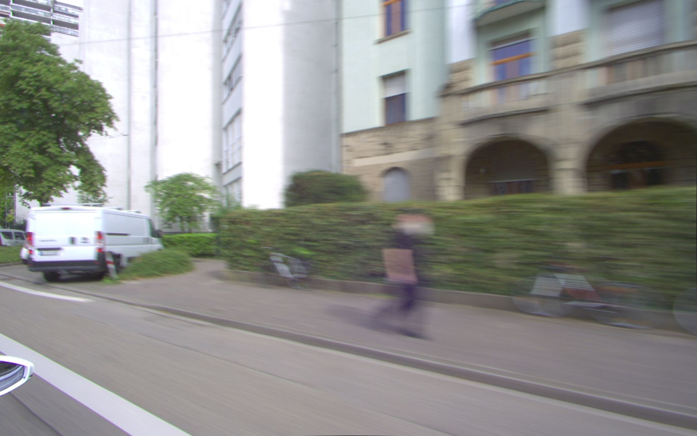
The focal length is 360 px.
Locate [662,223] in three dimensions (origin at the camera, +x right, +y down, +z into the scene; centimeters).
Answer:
(454, -1, 516)

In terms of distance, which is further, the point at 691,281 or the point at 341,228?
the point at 341,228

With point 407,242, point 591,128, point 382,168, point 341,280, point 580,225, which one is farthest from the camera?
point 382,168

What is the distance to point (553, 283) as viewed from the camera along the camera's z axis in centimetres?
563

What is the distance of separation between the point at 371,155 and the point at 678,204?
34.6ft

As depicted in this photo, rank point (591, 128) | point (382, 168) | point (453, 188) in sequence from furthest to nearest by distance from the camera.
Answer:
1. point (382, 168)
2. point (453, 188)
3. point (591, 128)

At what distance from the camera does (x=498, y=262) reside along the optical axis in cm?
621

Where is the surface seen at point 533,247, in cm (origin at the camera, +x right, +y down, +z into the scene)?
(325, 39, 627)

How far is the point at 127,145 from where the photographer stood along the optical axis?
3366 cm

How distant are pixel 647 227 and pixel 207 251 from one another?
57.5ft

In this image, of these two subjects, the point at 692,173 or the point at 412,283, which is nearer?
the point at 412,283

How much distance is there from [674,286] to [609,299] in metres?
0.78

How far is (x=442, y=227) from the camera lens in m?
6.79

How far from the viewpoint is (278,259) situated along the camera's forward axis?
8.87m

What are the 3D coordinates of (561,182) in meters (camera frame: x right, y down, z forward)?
(5.42, -1.03, 9.12)

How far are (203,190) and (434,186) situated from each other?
1412 centimetres

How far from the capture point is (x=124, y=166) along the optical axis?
3352cm

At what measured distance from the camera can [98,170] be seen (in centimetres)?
1971

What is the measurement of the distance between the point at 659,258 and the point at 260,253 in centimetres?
823

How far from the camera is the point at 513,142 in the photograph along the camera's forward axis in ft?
36.4

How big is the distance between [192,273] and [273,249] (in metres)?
4.65

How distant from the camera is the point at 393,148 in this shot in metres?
14.0
